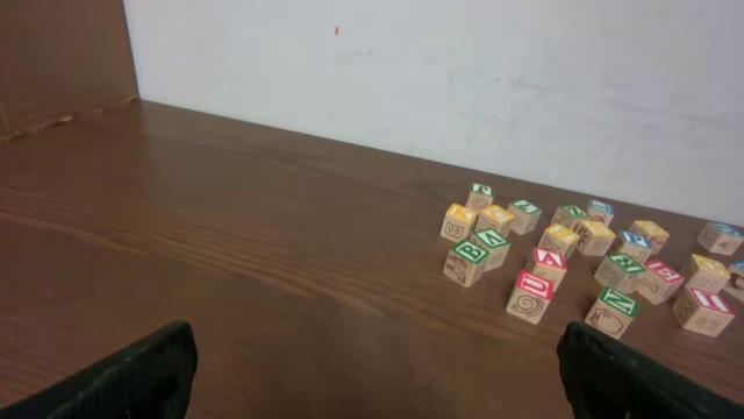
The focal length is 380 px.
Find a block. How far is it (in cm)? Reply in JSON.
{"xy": [703, 313], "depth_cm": 34.7}
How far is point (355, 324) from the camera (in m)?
0.310
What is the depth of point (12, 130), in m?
0.482
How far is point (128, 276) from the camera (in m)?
0.317
